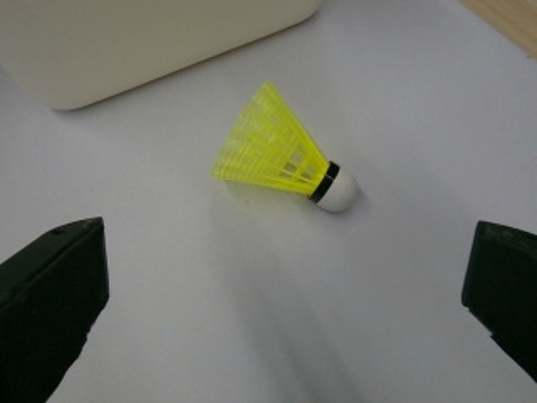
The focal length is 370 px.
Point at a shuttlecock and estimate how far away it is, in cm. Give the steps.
Pixel: (271, 157)
Endpoints: (235, 125), (356, 191)
Size in the image = √((356 − 235)² + (191 − 125)²) = 138 px
Real size ≈ 7.8 cm
Depth = focal length × real size / size in the image = 370 × 7.8 / 138 = 20.9 cm
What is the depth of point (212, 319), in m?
0.197
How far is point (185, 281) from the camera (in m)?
0.208
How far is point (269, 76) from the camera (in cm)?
27.8
